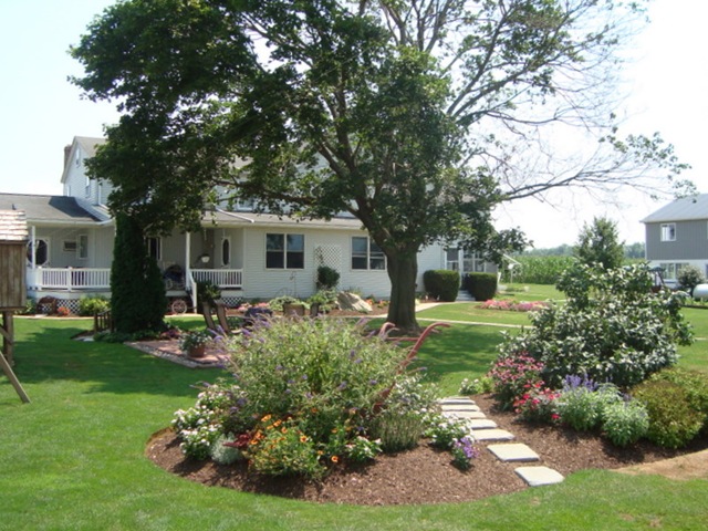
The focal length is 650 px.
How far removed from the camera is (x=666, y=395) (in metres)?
6.97

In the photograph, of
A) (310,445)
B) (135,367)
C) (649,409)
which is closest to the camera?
(310,445)

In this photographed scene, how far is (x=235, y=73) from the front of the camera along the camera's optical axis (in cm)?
1450

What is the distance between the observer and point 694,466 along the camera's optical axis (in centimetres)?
602

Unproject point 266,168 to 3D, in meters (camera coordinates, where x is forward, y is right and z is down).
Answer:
(18.52, -2.50, -2.76)

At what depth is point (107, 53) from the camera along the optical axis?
14484 mm

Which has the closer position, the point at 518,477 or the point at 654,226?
the point at 518,477

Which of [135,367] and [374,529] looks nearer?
[374,529]

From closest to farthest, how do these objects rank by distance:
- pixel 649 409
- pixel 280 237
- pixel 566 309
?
pixel 649 409 → pixel 566 309 → pixel 280 237

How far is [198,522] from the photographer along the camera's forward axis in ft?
15.2

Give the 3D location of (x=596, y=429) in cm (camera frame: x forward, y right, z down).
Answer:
(693, 259, 175)

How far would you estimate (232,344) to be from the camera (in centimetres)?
680

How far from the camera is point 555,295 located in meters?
35.3

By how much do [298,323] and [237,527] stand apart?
8.91 feet

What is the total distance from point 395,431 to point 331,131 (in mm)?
12093

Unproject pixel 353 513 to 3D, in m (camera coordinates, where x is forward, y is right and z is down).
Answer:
(4.93, 0.00, 1.88)

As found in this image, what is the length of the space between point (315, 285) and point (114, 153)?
13.6 metres

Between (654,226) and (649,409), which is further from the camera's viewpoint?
(654,226)

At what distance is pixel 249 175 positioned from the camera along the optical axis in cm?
1906

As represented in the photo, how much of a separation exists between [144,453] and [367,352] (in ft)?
7.92

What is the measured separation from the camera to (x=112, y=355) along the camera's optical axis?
13680 mm

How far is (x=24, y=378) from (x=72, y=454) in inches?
202

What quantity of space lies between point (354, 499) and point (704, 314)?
23649mm
